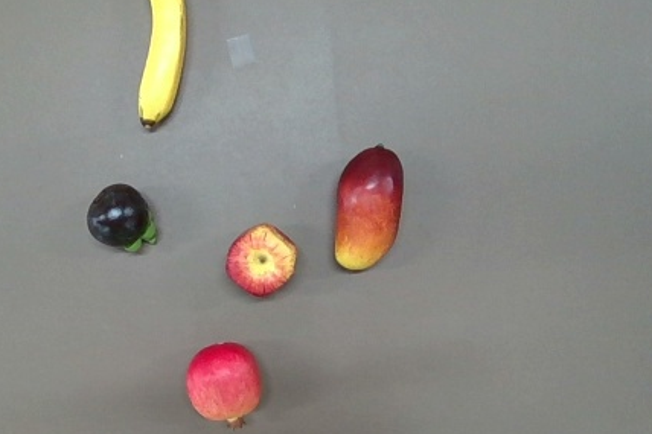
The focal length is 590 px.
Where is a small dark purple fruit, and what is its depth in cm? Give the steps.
Location: (121, 220)
Opposite edges: (105, 189), (134, 251)
Apparent size = sqrt((134 - 105)^2 + (251 - 189)^2) = 68 px
Actual size: about 6.9 cm
Depth = focal length * actual size / apparent size = 590 * 6.9 / 68 = 59.9 cm
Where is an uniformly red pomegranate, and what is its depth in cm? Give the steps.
Location: (223, 372)
Opposite edges: (210, 419), (238, 344)
Apparent size = sqrt((238 - 210)^2 + (419 - 344)^2) = 80 px
Actual size: about 7.9 cm
Depth = focal length * actual size / apparent size = 590 * 7.9 / 80 = 58.3 cm
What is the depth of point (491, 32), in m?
0.59
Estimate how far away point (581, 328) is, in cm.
61.8
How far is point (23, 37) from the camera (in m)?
0.61
